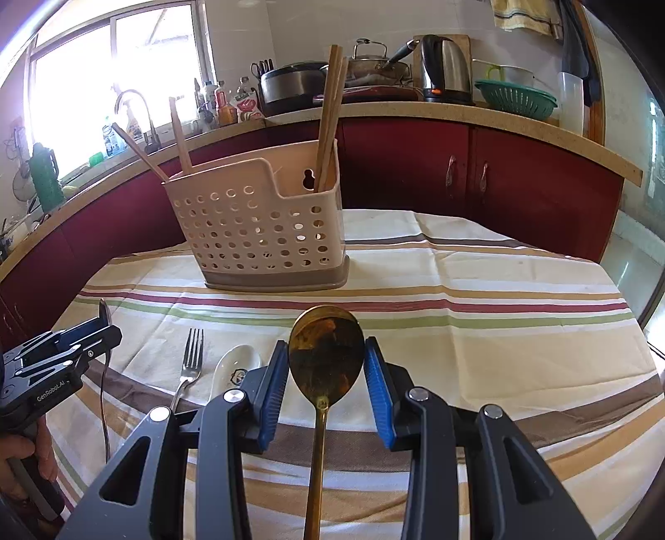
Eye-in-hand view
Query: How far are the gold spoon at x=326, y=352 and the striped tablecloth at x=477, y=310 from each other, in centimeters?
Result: Straight line: 17.9 cm.
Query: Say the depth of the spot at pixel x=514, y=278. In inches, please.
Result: Looks like 9.4 in.
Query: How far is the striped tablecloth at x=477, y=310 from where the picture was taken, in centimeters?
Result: Somewhere near 21.5 cm.
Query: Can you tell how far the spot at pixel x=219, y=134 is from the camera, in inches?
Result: Close to 26.7 in.
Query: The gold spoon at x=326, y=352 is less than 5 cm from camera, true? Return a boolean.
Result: False
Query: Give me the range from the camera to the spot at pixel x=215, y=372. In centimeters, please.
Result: Roughly 19.4 cm.
